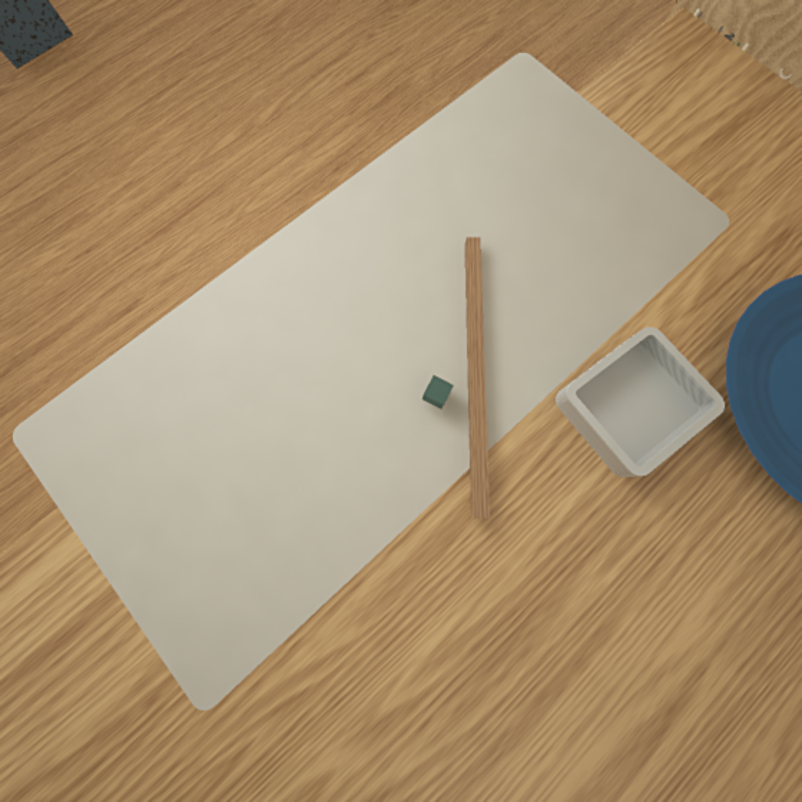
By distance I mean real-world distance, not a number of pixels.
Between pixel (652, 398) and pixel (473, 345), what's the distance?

0.17 m

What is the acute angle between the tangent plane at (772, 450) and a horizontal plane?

17°

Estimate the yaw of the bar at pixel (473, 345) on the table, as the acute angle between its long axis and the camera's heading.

1°

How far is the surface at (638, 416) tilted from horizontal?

0°

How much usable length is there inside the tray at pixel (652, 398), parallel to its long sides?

0.09 m

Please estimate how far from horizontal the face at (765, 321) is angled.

17°

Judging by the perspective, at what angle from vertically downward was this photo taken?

13°

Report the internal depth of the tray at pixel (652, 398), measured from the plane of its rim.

0.02 m

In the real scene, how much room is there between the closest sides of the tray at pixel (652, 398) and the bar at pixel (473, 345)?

0.07 m

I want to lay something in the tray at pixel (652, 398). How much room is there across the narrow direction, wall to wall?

0.08 m

